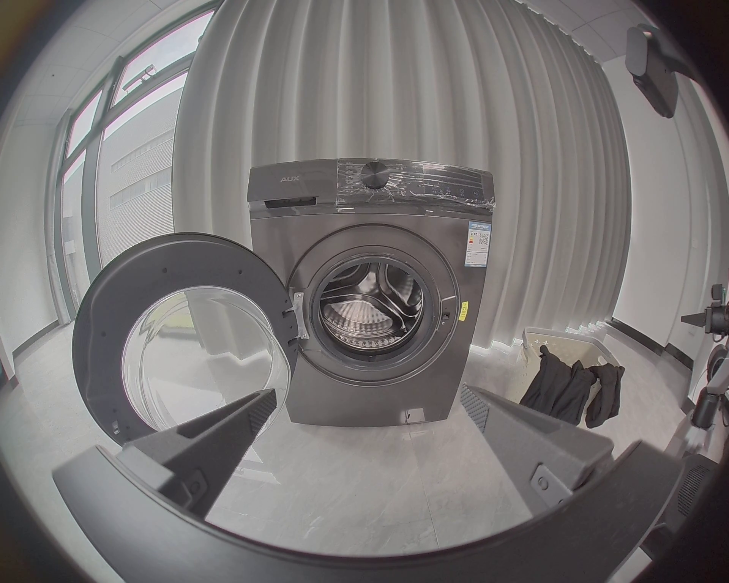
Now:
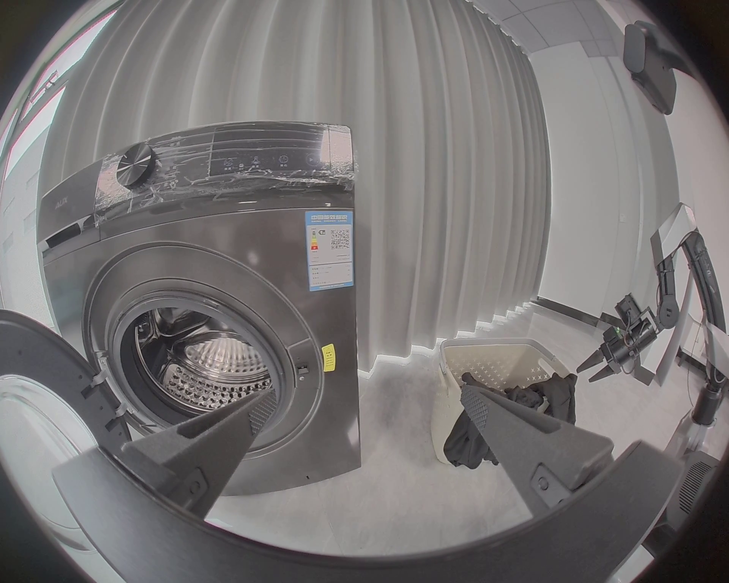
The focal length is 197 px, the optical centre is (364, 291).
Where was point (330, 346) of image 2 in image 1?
[466, 303]
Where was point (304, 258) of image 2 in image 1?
[465, 246]
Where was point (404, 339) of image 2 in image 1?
[489, 331]
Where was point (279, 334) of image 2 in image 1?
[440, 290]
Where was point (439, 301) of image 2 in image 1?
[522, 302]
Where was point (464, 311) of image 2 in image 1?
[543, 315]
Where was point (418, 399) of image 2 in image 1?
[494, 381]
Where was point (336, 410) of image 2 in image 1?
[454, 354]
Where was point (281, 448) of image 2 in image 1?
[406, 380]
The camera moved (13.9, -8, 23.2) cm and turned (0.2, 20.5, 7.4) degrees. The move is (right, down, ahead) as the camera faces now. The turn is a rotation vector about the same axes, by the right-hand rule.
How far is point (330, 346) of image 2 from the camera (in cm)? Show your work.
Match in image 1: (466, 303)
Lens distortion: too large to triangulate
Estimated depth ≈ 31.3 cm
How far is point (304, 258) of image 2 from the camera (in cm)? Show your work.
Match in image 1: (465, 246)
Lens distortion: too large to triangulate
Estimated depth ≈ 25.7 cm
